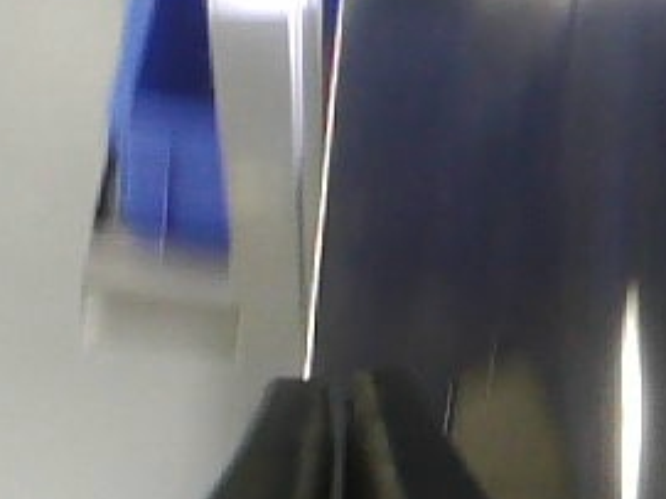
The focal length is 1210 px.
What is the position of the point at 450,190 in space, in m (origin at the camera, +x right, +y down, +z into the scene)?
(0.042, -0.021, 0.426)

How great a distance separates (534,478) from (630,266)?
8.8 centimetres

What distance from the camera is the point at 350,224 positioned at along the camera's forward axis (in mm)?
418

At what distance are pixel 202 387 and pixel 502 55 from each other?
86.8 cm

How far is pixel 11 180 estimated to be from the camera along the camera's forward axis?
143.2 cm

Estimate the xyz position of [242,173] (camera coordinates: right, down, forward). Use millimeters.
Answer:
(-59, -49, 778)

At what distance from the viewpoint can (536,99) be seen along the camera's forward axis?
1.483 feet

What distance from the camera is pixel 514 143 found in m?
0.44

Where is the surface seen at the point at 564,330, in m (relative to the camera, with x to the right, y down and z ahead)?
(0.074, 0.026, 0.392)

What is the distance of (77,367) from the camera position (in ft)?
4.23

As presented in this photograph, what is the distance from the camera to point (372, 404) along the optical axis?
0.365 feet

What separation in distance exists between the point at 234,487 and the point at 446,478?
1.7cm

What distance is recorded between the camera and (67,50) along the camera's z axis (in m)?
1.57

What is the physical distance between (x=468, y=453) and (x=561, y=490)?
2.8cm

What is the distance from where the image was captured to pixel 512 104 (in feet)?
1.48

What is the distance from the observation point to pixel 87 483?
1224 millimetres
